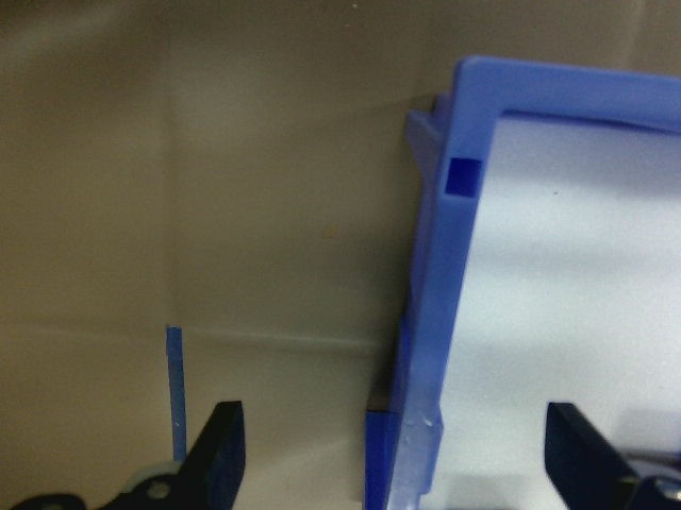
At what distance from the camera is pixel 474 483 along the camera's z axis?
0.982ft

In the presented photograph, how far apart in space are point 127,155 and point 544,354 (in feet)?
0.828

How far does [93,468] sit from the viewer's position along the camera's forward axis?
0.347 metres

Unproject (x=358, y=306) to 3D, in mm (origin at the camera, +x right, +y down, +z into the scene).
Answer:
(8, 31, 294)

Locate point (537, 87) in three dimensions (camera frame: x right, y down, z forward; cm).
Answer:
(4.7, -4.1, 12.0)

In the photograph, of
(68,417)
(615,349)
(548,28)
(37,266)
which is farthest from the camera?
(68,417)

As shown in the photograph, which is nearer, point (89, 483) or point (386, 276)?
point (386, 276)

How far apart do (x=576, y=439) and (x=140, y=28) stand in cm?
26.0

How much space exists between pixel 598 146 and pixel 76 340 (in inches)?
12.52

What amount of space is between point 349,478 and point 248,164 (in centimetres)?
22.3

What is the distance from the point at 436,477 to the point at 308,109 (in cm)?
22.8

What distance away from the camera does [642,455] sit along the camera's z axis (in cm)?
28.9

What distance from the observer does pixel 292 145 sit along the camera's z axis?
26.4 centimetres

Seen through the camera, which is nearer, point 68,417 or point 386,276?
point 386,276

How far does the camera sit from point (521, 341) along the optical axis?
265mm

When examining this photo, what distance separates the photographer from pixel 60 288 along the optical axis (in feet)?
0.985

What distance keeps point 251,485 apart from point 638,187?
0.303 metres

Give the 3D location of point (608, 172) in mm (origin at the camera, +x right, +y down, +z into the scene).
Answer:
(124, -39, 231)

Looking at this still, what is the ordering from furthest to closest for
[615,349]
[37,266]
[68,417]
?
[68,417], [37,266], [615,349]

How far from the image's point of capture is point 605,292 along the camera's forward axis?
252 millimetres

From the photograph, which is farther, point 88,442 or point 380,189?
point 88,442

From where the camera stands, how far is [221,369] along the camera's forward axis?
1.029 feet

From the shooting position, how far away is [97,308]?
11.96 inches
